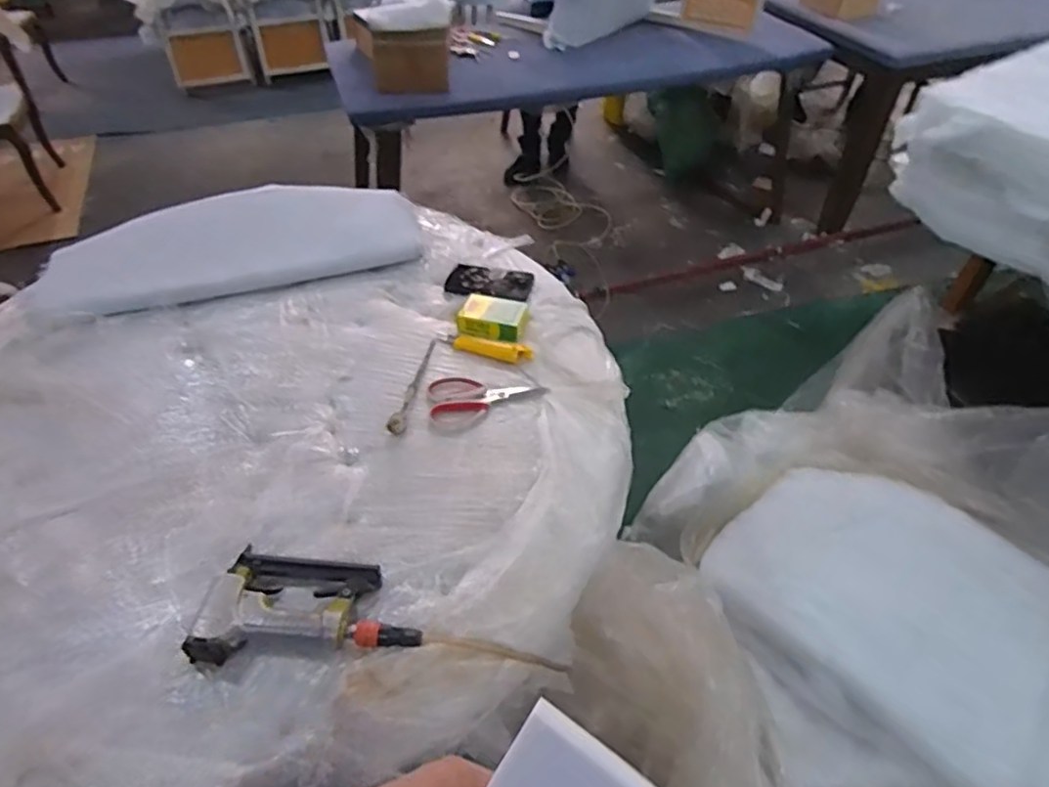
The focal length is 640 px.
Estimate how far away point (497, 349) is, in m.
1.081
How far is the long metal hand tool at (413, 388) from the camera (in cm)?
103.7
